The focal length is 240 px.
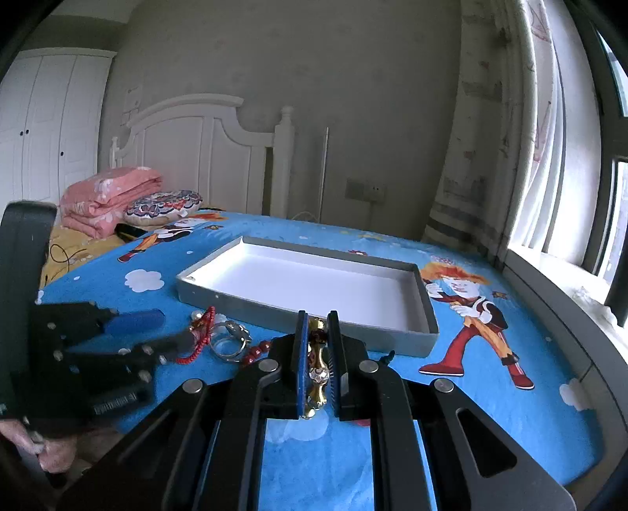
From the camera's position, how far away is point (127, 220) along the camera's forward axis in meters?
0.764

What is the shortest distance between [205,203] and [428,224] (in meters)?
1.085

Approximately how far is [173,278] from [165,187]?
122.9 cm

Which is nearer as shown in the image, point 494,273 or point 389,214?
point 494,273

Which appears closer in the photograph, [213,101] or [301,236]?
[301,236]

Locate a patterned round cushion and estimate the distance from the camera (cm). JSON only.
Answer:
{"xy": [163, 206], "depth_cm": 79.8}

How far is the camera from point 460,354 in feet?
0.721

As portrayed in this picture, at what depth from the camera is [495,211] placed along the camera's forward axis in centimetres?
51.4

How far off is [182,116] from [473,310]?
1.512 metres

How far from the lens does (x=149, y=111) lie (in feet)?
3.469

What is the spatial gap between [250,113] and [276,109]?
5.42 inches

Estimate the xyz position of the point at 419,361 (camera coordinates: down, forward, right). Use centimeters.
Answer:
(10.1, 21.2, 10.4)

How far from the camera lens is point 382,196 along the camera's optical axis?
1004 millimetres

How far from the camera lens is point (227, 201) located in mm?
1161

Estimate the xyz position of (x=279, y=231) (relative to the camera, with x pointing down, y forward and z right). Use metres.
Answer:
(-0.068, 0.551, -0.082)

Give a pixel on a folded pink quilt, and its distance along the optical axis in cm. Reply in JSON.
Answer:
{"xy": [112, 201], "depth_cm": 86.1}

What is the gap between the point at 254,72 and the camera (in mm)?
913

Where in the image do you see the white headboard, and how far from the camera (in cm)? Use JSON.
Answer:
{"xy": [196, 146], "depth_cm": 108.5}

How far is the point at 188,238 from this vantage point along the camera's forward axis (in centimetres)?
46.6

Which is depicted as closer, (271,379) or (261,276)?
(271,379)
